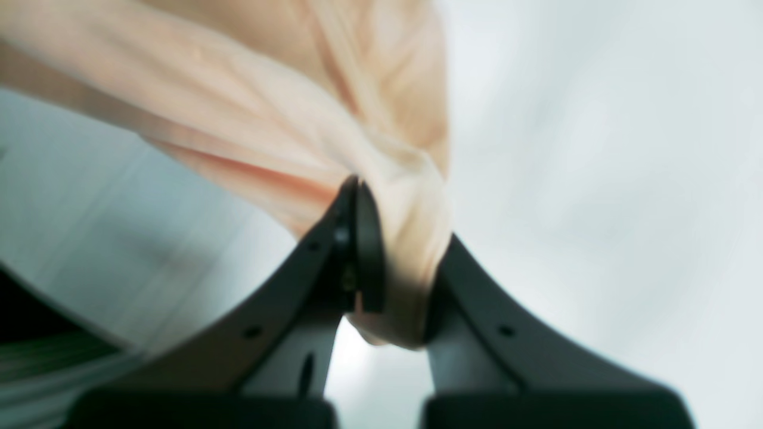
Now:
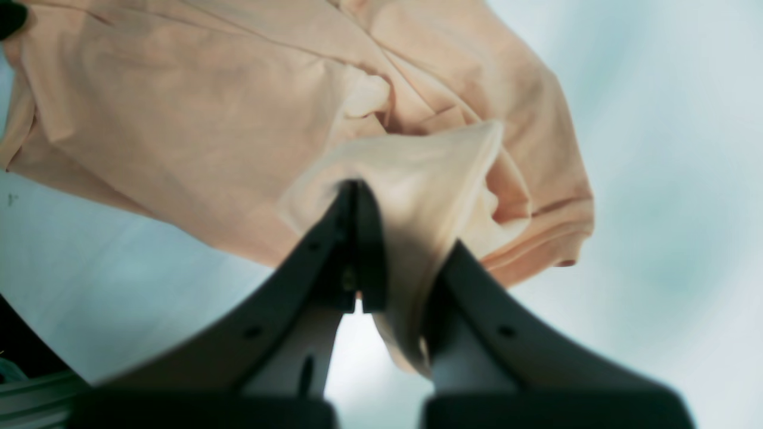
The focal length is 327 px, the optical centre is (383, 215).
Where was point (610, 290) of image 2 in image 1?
[632, 157]
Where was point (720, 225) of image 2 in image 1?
[727, 87]
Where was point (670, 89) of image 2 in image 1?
out of view
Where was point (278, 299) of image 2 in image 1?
on the gripper
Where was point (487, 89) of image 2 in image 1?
out of view
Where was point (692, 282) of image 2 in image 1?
[708, 141]
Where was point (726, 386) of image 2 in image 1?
[749, 233]
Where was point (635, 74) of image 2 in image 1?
out of view
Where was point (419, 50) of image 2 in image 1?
out of view
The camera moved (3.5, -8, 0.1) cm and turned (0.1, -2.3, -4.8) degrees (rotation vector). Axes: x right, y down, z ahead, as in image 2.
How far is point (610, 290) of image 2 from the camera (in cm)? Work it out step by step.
Match in image 1: (632, 157)
Lens distortion: small
Without the rotation = (632, 157) rotated by (-0.1, 2.3, 4.8) degrees = (657, 178)
Disparity in y = 178 - 290 = -112 px
Pixels from centre = 178 - 215 = -37 px
Depth = (focal length * move down - pixels from centre * move ahead) / disparity = (327 * (-8) - (-37) * 0.1) / (-112) = (-2616 - (-3.7)) / (-112) = -2612.3 / (-112) = 23.3 cm
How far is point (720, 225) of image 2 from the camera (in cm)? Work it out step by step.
Match in image 1: (727, 87)
Lens distortion: too large to triangulate
Depth ~ 22.6 cm
